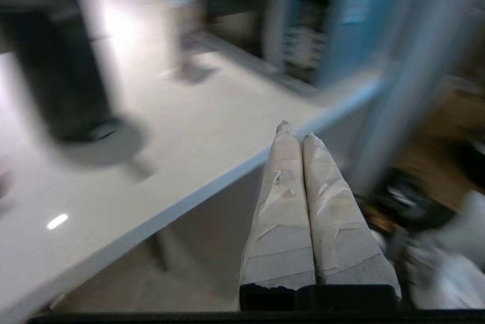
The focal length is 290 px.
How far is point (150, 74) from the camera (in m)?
0.68
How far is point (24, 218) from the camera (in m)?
0.38
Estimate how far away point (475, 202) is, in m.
0.98
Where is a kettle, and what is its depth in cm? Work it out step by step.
Pixel: (61, 72)
Edges: (25, 76), (93, 54)
Apparent size = sqrt((93 - 25)**2 + (76 - 54)**2) = 71 px
Physical size ~ 10.2 cm
Depth = focal length * physical size / apparent size = 290 * 10.2 / 71 = 41.7 cm
